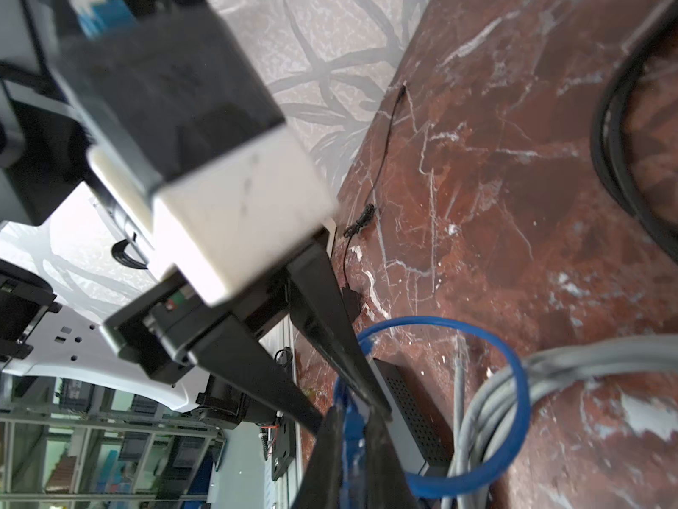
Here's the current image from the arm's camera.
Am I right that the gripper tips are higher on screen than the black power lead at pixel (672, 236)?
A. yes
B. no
B.
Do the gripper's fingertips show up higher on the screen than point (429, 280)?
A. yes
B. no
B.
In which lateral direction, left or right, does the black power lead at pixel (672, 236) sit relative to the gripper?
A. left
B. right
B.
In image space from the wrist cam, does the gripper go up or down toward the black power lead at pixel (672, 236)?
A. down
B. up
B.
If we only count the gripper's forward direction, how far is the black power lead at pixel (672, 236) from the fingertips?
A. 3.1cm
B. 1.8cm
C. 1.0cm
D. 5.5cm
D.
